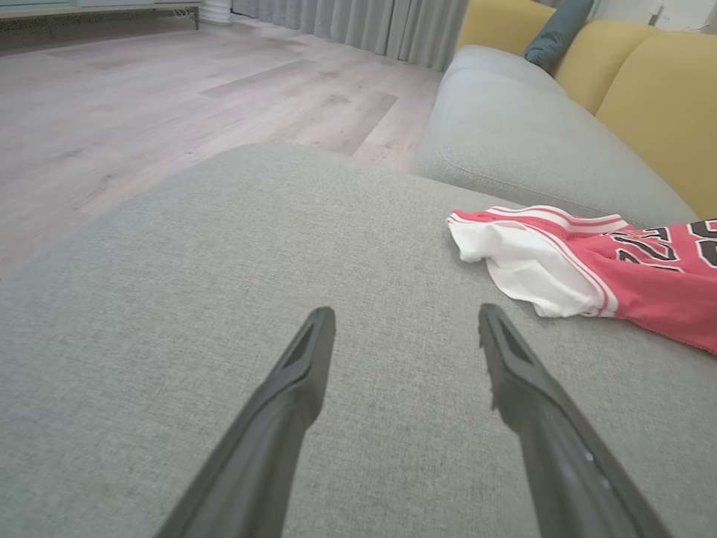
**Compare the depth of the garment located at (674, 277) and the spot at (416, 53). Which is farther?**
spot at (416, 53)

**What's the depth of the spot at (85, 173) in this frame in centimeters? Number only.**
103.0

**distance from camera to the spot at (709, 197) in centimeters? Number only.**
66.0

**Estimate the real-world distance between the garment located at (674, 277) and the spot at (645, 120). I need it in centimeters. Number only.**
108.2

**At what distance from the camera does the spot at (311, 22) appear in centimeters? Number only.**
347.1

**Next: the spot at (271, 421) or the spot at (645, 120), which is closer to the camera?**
spot at (271, 421)

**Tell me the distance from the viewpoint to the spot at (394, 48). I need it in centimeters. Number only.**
341.8

